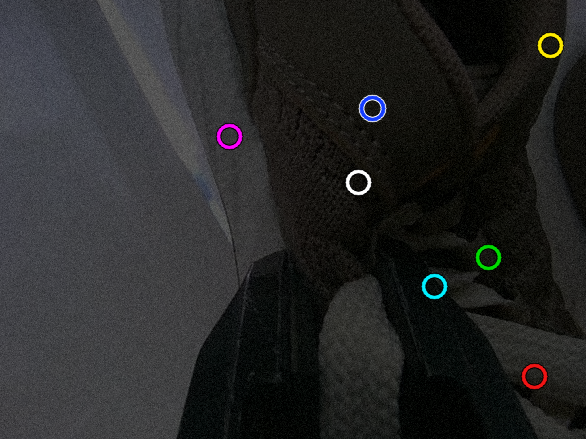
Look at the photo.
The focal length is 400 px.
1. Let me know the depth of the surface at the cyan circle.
2.6in.
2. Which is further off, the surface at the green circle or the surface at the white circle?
My answer is the surface at the green circle.
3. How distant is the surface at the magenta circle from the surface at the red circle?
3.5in or so.
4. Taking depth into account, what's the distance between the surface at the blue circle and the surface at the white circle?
Around 0.5in, point to point.
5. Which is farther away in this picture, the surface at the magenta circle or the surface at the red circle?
It's the surface at the magenta circle.
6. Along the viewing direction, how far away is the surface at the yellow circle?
About 2.8in from the camera.
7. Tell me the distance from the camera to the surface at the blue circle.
About 2.5in.
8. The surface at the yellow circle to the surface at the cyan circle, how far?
Looks like 1.9in.
